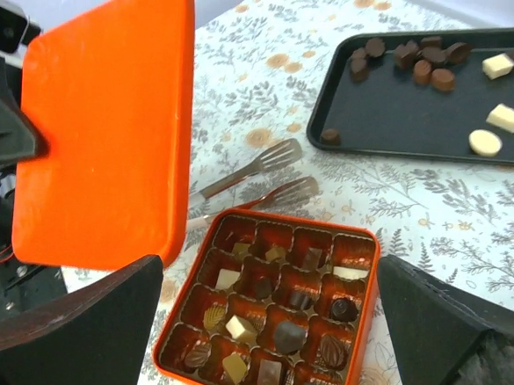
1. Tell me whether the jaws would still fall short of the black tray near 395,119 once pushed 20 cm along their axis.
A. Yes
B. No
A.
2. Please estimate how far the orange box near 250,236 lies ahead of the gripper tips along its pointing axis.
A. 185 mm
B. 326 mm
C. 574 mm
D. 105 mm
A.
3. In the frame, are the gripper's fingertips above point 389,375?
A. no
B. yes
B.
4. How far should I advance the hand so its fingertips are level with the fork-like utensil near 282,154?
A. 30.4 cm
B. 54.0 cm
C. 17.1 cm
A.
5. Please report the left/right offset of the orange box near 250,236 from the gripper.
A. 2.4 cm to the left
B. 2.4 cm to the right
A.
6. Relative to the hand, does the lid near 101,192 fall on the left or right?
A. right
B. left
B.
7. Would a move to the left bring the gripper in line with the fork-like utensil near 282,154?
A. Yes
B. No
B.
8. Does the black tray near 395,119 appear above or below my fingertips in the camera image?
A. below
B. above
B.
